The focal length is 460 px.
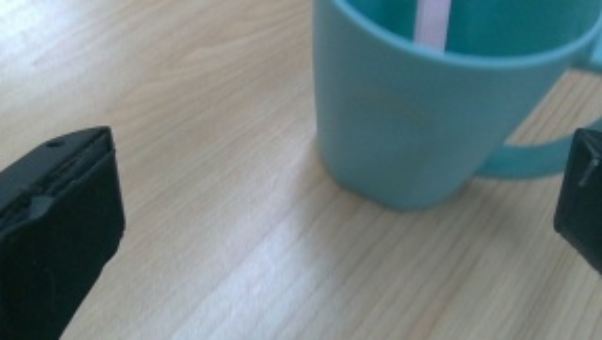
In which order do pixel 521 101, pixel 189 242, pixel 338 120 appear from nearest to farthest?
pixel 521 101 < pixel 338 120 < pixel 189 242

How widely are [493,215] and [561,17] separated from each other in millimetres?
91

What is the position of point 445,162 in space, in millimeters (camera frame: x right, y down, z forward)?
(51, -3, 160)

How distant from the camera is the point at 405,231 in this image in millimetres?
198

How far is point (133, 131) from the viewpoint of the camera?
220mm

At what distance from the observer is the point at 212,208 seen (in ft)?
0.660

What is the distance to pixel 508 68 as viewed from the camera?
11.3cm

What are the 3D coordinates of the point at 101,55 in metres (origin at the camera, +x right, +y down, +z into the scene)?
(-0.107, -0.062, 0.245)

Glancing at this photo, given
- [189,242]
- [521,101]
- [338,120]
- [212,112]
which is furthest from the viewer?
[212,112]

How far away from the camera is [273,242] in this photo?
19.4 centimetres

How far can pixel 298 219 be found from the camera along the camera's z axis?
200mm

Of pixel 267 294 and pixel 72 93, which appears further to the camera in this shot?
pixel 72 93

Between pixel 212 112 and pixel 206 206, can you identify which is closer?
pixel 206 206

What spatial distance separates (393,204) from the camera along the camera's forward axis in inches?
7.85

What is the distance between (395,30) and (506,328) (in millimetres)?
130

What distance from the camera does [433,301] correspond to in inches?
7.22

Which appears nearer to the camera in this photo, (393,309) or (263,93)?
(393,309)

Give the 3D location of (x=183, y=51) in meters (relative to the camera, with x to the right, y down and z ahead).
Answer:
(-0.064, -0.065, 0.248)

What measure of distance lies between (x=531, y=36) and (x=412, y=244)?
0.094 metres

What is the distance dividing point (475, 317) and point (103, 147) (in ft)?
0.514

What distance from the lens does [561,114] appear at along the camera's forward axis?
235mm

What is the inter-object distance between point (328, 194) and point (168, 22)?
0.462ft

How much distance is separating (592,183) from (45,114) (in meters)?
0.231
